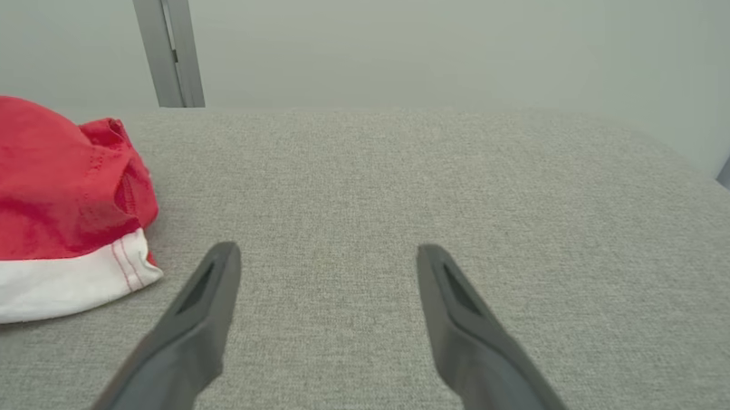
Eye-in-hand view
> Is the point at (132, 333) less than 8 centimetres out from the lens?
no
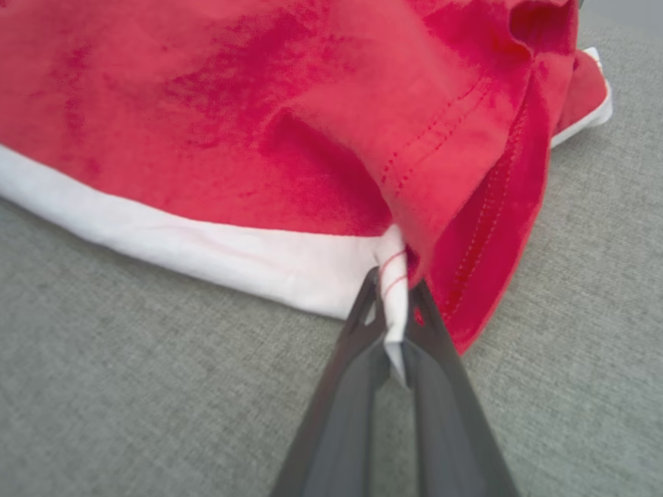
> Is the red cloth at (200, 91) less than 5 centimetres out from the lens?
no
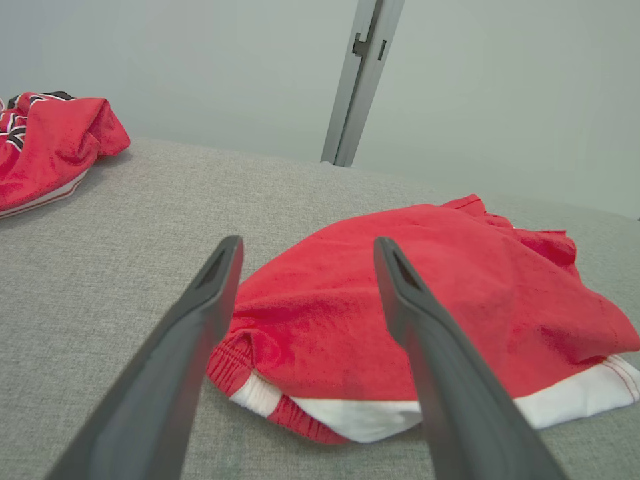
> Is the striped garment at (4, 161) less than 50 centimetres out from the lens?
yes
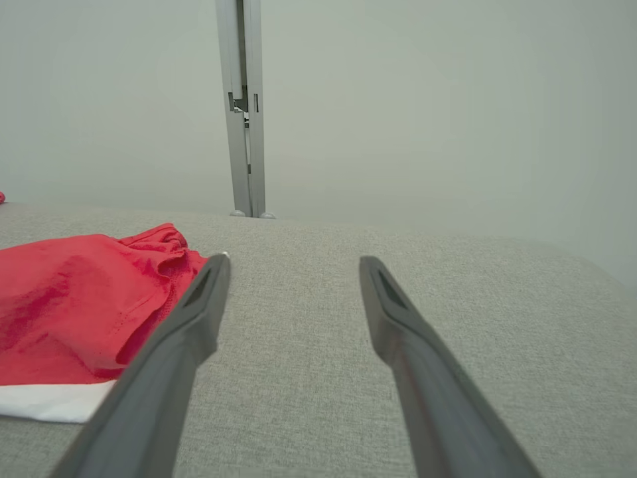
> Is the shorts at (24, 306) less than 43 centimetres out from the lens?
yes
